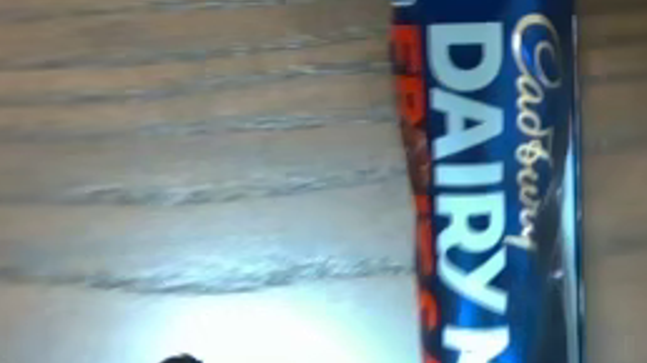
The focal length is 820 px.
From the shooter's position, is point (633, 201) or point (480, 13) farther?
point (633, 201)

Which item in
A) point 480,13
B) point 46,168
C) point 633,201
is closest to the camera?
point 480,13

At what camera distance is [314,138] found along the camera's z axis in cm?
13.8

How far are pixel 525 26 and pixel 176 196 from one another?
0.070 m

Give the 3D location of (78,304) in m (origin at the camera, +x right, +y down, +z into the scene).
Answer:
(-0.043, 0.022, 0.157)

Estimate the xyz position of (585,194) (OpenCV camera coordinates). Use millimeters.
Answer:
(43, 2, 130)

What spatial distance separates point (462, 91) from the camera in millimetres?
107

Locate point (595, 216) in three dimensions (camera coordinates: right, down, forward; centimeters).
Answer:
(4.5, 0.6, 13.1)

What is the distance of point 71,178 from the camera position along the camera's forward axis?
0.492 ft

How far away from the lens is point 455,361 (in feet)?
0.382

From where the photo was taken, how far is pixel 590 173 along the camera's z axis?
0.423 ft

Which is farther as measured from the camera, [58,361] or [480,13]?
[58,361]

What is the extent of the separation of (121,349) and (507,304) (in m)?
0.077

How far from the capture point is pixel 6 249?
15.7cm

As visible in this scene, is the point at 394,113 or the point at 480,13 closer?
the point at 480,13

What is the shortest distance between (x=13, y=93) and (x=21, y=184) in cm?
1.6

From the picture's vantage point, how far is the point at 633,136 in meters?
0.126

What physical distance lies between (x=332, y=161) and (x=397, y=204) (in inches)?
0.52

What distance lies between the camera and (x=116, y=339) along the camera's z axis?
0.157m

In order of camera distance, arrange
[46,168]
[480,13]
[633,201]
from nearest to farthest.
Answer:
[480,13]
[633,201]
[46,168]

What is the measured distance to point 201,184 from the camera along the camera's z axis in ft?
0.475

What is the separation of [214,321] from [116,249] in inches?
0.85
